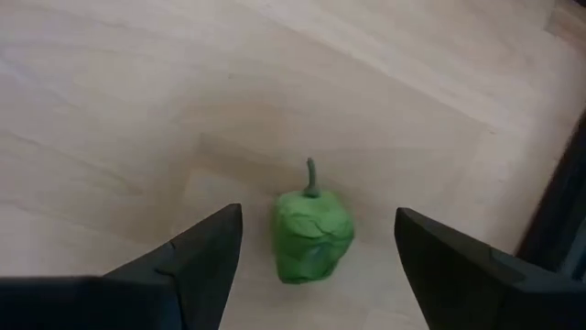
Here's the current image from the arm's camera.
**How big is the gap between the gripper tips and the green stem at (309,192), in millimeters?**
10 mm.

